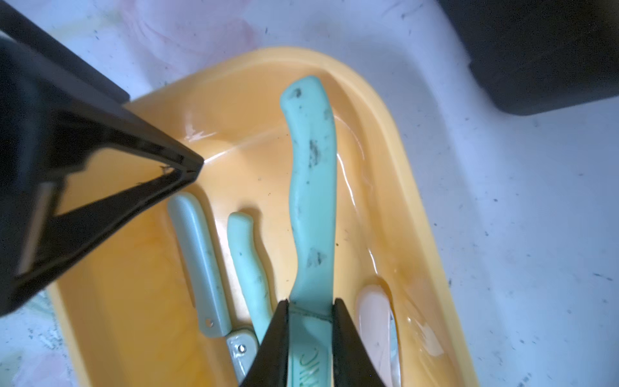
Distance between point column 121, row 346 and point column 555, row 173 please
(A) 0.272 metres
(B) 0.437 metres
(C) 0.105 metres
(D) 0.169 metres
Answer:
A
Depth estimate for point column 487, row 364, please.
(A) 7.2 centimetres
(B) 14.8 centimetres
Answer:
B
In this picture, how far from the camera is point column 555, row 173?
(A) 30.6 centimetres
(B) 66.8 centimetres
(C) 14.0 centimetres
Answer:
C
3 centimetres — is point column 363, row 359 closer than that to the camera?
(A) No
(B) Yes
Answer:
A
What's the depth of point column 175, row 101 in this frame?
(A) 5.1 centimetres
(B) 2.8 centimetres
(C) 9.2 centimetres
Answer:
C
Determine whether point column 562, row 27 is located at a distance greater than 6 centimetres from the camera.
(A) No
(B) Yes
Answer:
B
